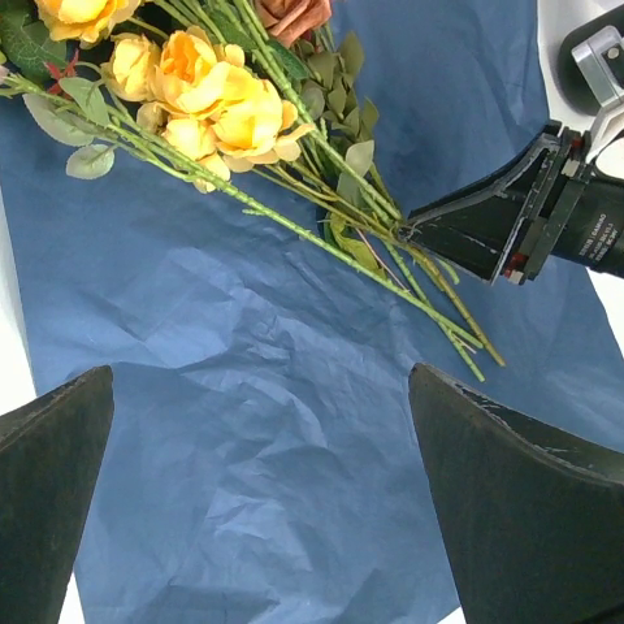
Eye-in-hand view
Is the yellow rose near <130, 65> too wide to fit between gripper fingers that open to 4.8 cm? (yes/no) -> no
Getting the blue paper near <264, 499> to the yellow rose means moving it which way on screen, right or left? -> left
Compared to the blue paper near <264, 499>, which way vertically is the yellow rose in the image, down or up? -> up
